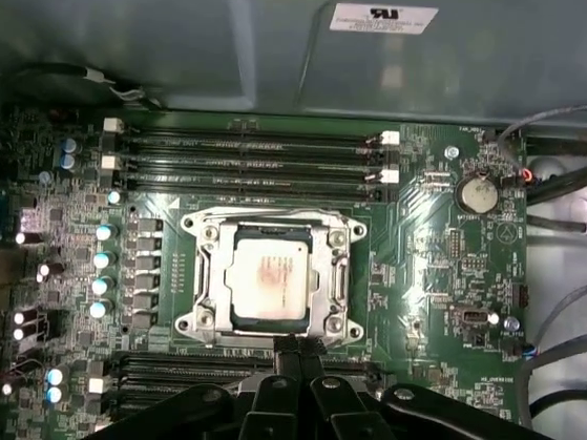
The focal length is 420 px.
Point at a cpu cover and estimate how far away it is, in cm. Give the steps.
Pixel: (341, 270)
Edge pixels: (194, 275), (349, 278)
Size in pixels = √((349 - 194)² + (278 - 275)²) = 155 px
Physical size ≈ 8.3 cm
Distance from the camera = focal length · physical size / size in pixels = 420 · 8.3 / 155 = 22.5 cm
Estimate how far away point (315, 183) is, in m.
0.23
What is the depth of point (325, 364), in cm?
22.2
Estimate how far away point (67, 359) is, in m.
0.23
